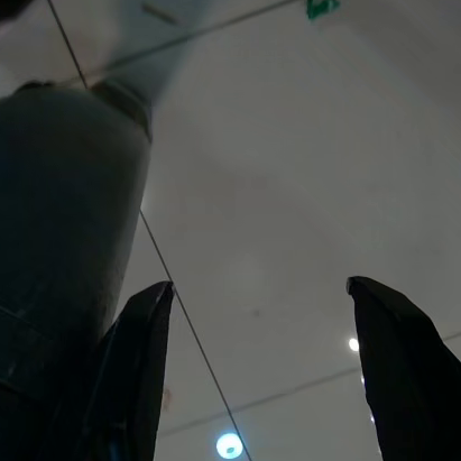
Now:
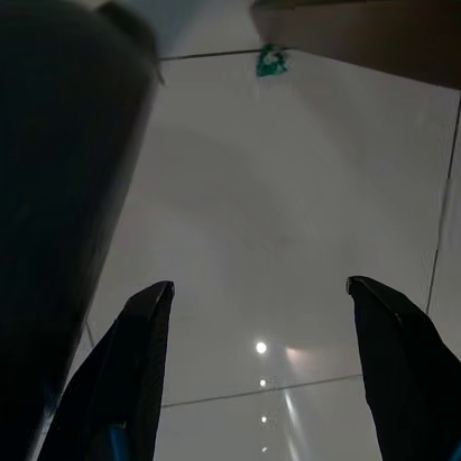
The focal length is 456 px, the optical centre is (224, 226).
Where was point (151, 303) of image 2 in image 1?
on the gripper
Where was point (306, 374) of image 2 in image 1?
hidden
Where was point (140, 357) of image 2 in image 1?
on the gripper
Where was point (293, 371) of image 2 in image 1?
hidden
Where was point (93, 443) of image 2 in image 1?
on the gripper
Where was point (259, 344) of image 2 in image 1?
hidden
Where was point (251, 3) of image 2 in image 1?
out of view
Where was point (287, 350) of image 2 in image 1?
hidden
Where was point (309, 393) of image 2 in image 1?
hidden
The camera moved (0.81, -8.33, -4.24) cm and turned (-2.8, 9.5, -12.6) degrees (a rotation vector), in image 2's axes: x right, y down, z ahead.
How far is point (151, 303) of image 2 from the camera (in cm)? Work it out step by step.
Same point in image 1: it moves with the camera, so can't triangulate
Depth by eye ≈ 9.6 cm
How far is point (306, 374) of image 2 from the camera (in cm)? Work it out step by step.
Same point in image 1: hidden, so can't triangulate
Depth by eye ≈ 88.6 cm
